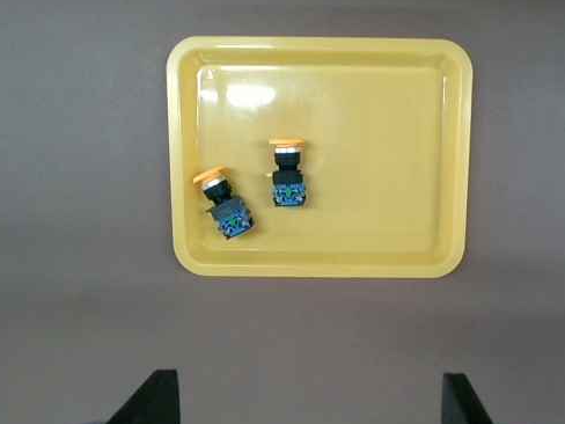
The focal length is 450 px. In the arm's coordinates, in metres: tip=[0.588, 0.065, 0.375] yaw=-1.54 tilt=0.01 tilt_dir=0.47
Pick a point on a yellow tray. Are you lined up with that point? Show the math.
Yellow tray: at (379, 107)
Spot straight below the gripper: (334, 236)
Offset right in the image ≈ 0.055 m
Offset up in the image ≈ 0.151 m
Image right, in the arm's axes = (cos(yaw), sin(yaw)) = (cos(-1.54), sin(-1.54)) = (0.031, -1.000)
Image up, in the arm's axes = (-sin(yaw), cos(yaw)) = (1.000, 0.031)
Move = offset right * image right + offset up * image up = 0.055 * (0.031, -1.000) + 0.151 * (1.000, 0.031) = (0.153, -0.050) m
Goal = tip + move = (0.588, 0.065) + (0.153, -0.050) = (0.741, 0.015) m
Length of the move = sqrt(0.153^2 + (-0.050)^2) = 0.161 m
Lined up (within 0.02 m)? 0.161 >= 0.02, so no
